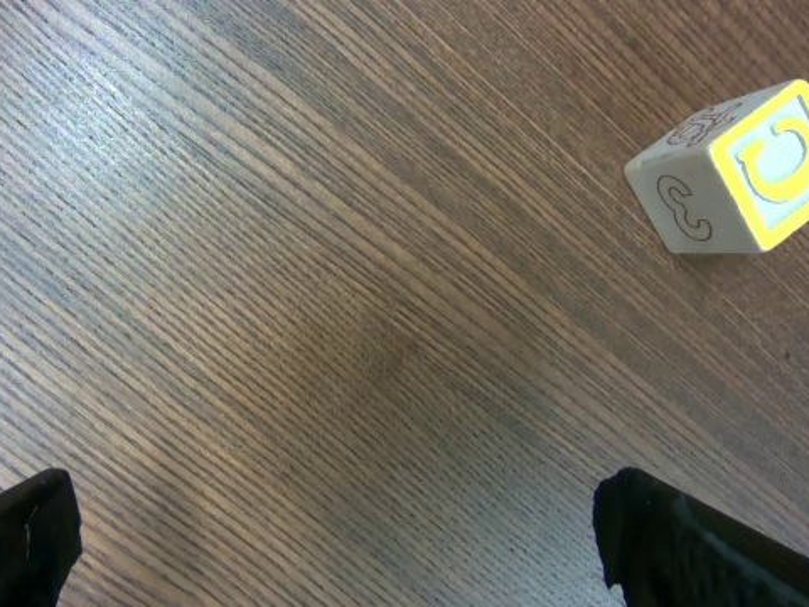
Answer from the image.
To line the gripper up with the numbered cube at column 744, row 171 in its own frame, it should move 3.7 inches to the right and 1.8 inches up.
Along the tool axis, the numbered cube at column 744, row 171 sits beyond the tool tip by 2.3 inches.
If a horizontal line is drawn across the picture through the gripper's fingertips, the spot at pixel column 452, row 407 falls above it.
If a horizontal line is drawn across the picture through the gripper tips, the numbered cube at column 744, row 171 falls above it.
